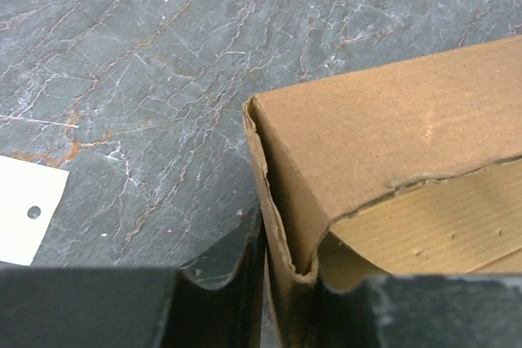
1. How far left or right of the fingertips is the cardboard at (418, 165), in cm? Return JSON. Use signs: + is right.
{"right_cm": 3.2}
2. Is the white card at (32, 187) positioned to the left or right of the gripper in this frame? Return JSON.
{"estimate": "left"}
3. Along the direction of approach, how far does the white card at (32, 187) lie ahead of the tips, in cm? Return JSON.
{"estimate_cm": 1.4}
